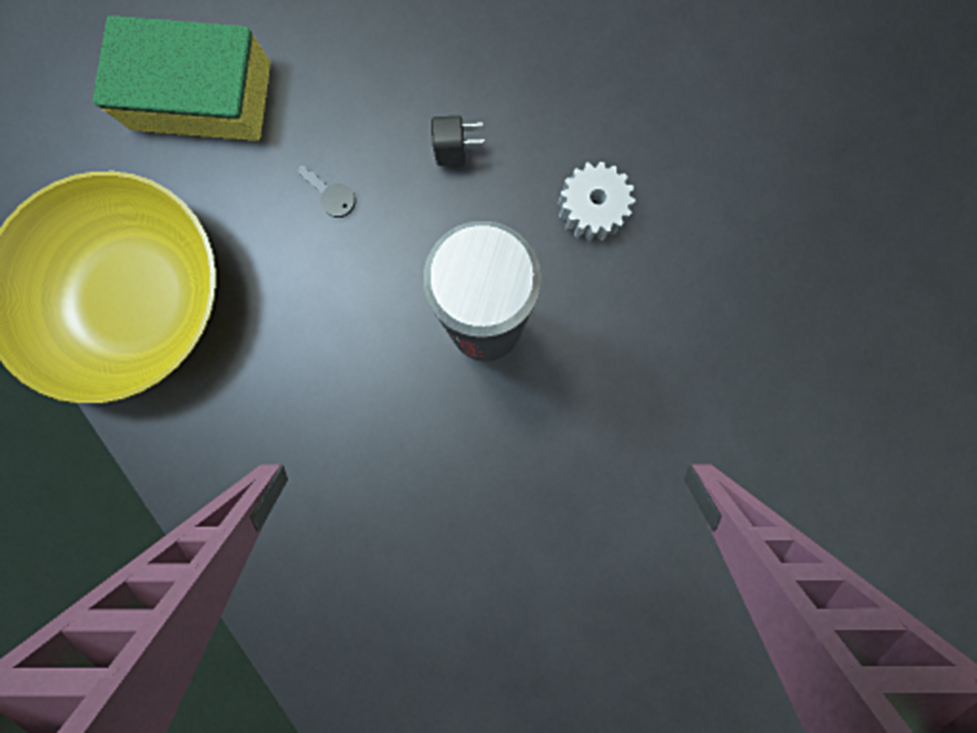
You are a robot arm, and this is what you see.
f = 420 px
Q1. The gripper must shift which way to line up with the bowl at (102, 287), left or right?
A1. left

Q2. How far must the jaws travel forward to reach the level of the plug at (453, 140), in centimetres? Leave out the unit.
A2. 26.5

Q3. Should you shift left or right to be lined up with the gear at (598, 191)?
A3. right

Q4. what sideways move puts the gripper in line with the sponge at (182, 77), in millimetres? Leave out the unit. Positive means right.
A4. -220

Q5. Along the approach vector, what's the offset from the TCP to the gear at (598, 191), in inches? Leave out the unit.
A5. 10.2

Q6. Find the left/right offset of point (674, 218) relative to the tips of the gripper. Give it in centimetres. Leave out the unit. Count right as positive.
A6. 14.6

